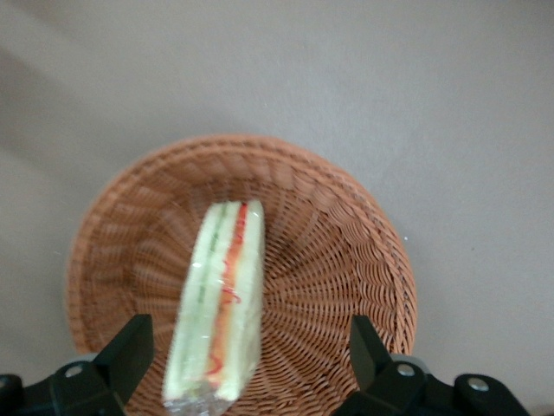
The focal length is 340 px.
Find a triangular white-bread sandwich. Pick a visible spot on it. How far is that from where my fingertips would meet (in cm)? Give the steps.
Where the fingertips would meet: at (254, 320), depth ~ 16.3 cm
Triangular white-bread sandwich: at (221, 303), depth ~ 22.8 cm
Ahead = object depth - fingertip depth = 22.8 - 16.3 = 6.5 cm
Right of the fingertips ~ -2.7 cm
Down from the fingertips ~ 1.0 cm
Straight-line distance = sqrt(ahead**2 + right**2 + down**2) = sqrt(6.5**2 + (-2.7)**2 + 1.0**2) = 7.1 cm
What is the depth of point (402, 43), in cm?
28.5
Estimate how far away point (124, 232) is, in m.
0.299
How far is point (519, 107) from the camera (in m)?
0.286
